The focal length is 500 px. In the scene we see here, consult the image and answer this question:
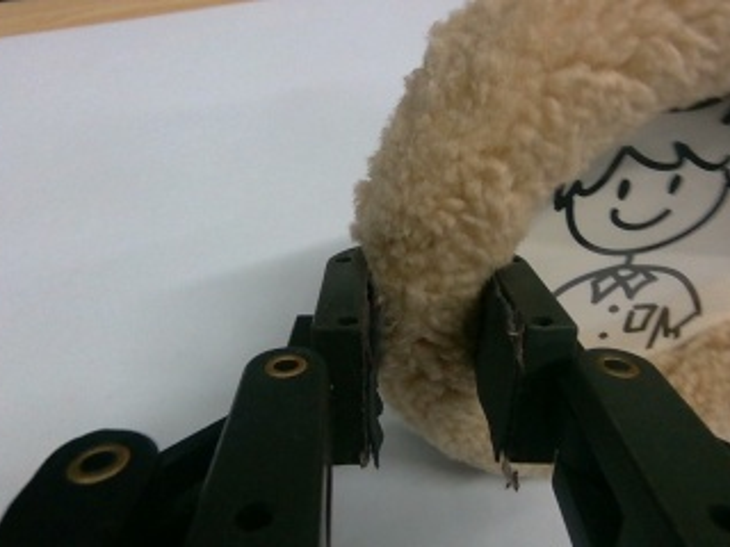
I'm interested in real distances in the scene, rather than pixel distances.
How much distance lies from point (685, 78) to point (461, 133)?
38 millimetres

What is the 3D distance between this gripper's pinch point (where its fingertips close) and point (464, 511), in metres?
0.064

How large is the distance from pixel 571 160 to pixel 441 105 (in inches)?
0.98

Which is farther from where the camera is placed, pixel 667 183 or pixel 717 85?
pixel 667 183

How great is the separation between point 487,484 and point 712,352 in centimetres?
7.2

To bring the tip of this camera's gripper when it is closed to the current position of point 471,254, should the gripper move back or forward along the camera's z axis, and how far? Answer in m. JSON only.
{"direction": "back", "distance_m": 0.022}

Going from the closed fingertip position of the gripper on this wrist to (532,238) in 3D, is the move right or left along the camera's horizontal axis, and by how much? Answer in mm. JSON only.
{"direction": "right", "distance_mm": 27}

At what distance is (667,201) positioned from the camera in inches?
4.26

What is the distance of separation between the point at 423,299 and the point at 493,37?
4.8cm

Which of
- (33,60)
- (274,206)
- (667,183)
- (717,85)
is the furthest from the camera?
(33,60)

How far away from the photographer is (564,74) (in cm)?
8.1

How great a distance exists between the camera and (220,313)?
0.170 meters

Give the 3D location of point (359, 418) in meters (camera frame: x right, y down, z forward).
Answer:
(-0.001, 0.023, 0.080)

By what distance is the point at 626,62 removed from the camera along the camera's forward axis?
3.18 inches

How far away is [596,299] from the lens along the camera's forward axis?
127 millimetres

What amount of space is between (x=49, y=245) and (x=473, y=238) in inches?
6.56

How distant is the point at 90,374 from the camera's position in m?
0.154

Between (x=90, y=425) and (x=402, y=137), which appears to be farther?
(x=90, y=425)

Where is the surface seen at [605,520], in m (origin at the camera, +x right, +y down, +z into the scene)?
(0.032, 0.033, 0.065)

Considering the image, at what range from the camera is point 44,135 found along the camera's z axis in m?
0.224

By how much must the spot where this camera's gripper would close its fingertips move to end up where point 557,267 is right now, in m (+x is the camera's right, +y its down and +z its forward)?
(0.035, -0.009, 0.007)

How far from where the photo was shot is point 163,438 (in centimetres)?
14.3

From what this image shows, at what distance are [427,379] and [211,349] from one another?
86 millimetres

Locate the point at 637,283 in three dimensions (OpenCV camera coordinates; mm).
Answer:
(69, 3, 124)

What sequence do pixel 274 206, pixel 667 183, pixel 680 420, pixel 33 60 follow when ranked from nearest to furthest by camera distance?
pixel 680 420
pixel 667 183
pixel 274 206
pixel 33 60

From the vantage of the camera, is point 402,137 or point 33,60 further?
point 33,60

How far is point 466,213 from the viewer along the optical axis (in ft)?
0.290
